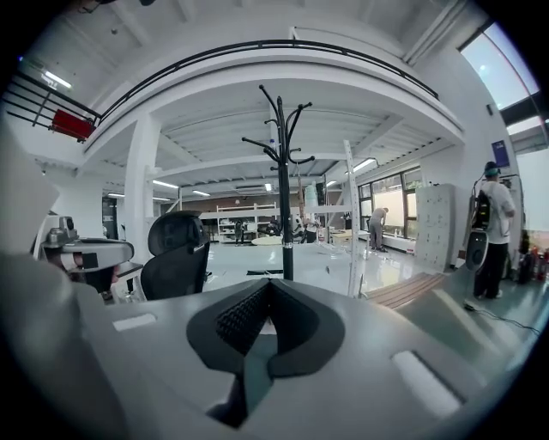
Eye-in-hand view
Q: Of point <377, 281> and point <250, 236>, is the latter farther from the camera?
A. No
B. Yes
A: B
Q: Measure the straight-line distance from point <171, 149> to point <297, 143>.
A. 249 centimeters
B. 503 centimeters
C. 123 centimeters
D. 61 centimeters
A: A
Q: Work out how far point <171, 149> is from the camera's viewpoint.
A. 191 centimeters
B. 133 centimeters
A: A
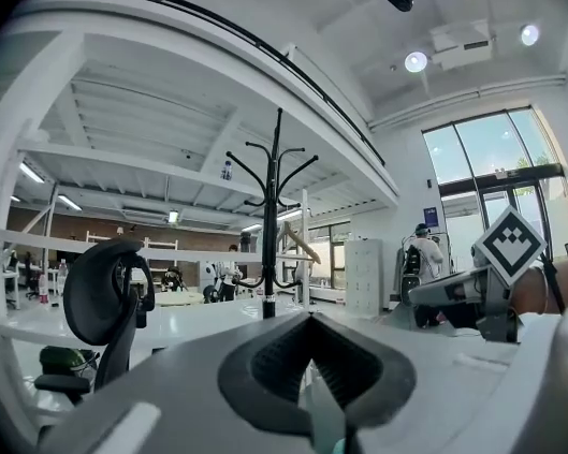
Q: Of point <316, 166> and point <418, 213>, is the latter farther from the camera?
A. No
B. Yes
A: B
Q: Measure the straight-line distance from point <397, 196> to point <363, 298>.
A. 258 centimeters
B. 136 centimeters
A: A
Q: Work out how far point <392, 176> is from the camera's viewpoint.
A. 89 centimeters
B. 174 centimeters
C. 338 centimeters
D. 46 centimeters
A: C
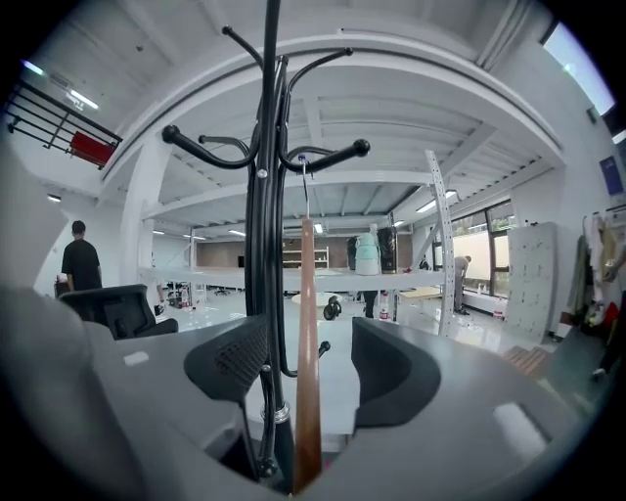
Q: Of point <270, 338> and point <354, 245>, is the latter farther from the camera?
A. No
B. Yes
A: B
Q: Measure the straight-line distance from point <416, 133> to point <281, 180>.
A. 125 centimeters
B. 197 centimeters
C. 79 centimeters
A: B
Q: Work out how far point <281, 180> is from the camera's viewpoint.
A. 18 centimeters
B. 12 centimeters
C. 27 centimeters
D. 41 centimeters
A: A
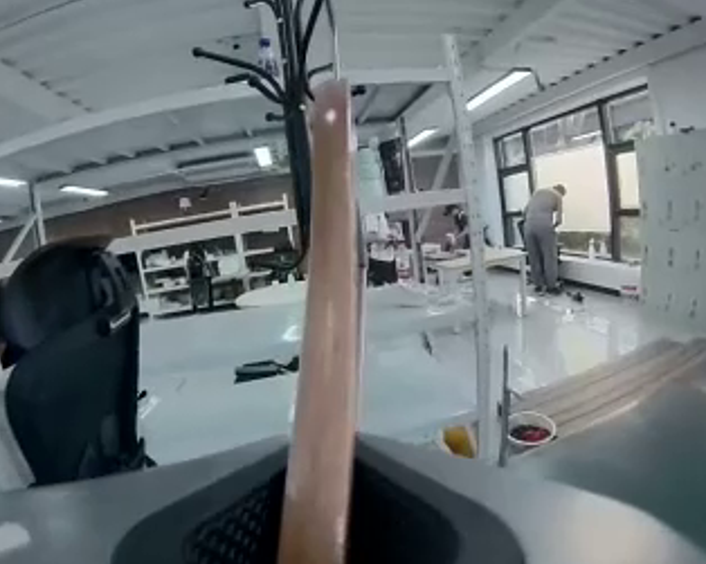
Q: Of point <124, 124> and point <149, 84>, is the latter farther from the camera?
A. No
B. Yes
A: B
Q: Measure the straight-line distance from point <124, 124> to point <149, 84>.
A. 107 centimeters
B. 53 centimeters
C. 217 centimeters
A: C
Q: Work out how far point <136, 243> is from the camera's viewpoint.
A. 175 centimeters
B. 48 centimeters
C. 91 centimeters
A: C
